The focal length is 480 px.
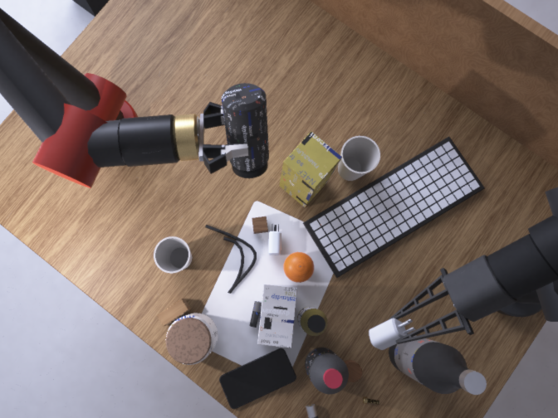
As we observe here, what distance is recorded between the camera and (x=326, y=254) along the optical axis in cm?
97.0

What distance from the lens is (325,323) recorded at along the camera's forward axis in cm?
83.3

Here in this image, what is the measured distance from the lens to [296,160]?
0.813 meters

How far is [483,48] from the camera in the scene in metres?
0.866

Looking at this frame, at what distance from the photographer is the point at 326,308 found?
96.7cm

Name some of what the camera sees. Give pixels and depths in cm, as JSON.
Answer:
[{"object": "box", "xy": [277, 316], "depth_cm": 80.8}, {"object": "charger", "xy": [389, 332], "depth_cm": 68.5}, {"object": "cup", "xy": [172, 255], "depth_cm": 96.9}, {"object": "phone", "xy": [257, 378], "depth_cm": 93.1}]

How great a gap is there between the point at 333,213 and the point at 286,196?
0.103m

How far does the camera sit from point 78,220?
0.977 metres

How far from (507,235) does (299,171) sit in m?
0.489

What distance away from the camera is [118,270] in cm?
96.3

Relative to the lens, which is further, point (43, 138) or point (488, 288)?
point (43, 138)

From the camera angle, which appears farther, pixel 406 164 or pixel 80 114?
pixel 406 164

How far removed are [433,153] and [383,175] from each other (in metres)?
0.114

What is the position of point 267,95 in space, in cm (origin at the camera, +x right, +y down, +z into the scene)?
(-2.4, -24.5, 103.6)

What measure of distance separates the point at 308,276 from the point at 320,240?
8.3 cm

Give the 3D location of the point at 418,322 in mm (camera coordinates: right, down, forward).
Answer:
(278, 226, 969)

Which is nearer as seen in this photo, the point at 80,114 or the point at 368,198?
the point at 80,114

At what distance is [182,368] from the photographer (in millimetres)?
937
